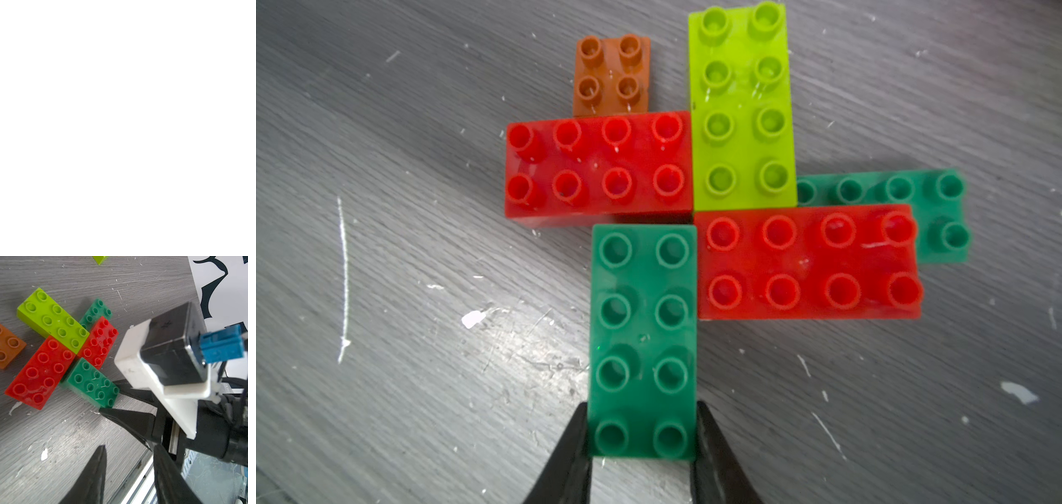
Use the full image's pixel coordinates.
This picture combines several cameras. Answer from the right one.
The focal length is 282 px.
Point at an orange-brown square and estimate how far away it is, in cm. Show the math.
Pixel: (612, 75)
Edges: (574, 75), (649, 75)
Size in pixels = 649 - 574 = 75 px
Real size ≈ 3.1 cm
Depth = focal length × real size / size in pixels = 282 × 3.1 / 75 = 11.7 cm
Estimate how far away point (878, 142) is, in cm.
11.9
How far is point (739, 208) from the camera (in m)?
0.087
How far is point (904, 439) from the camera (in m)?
0.109
